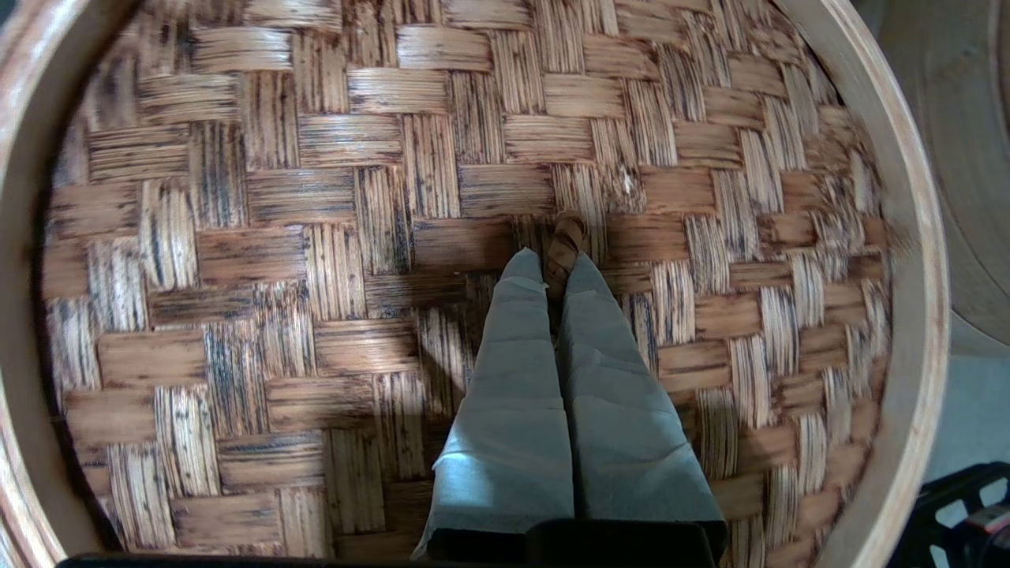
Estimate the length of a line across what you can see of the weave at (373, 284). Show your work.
True span ≈ 25.1 cm
Edge pixels: (39, 284), (889, 284)
Span in the image = 889 − 39 = 850 px
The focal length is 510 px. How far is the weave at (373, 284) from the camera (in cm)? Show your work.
Distance from the camera = focal length × true span ÷ span in the image = 510 × 25.1 ÷ 850 = 15.1 cm
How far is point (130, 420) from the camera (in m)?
0.13
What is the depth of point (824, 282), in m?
0.17
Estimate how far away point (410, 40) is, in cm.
14.4
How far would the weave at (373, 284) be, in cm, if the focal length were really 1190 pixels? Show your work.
Distance from the camera = focal length × true span ÷ span in the image = 1190 × 25.1 ÷ 850 = 35.1 cm
